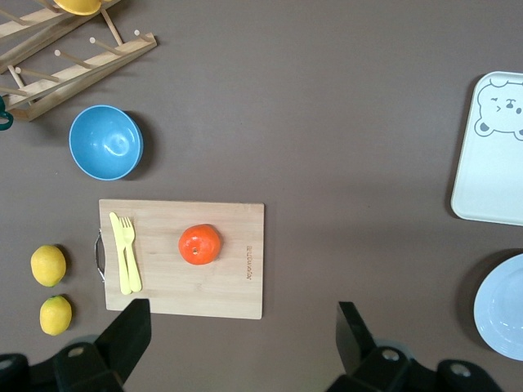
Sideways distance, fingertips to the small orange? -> Left by 10.5 centimetres
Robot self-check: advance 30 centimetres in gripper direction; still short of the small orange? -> Yes
